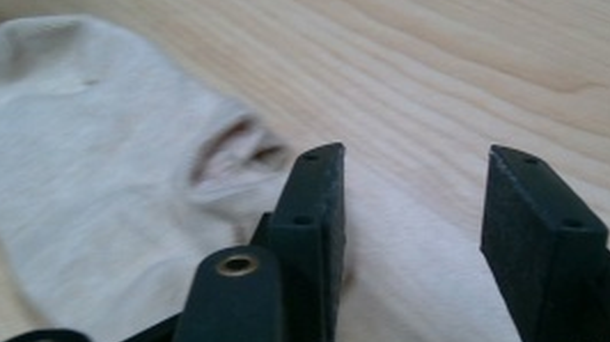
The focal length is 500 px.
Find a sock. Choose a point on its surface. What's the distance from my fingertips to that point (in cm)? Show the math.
Where the fingertips would meet: pixel (414, 198), depth ~ 11.2 cm
Sock: pixel (124, 164), depth ~ 16.1 cm
Forward = object depth - fingertip depth = 16.1 - 11.2 = 4.9 cm
Right of the fingertips ~ -9.0 cm
Down from the fingertips ~ -0.8 cm
Straight-line distance = sqrt(forward**2 + right**2 + down**2) = sqrt(4.9**2 + (-9.0)**2 + (-0.8)**2) = 10.3 cm
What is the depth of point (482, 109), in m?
0.18
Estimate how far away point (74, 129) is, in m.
0.17
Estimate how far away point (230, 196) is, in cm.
14.8
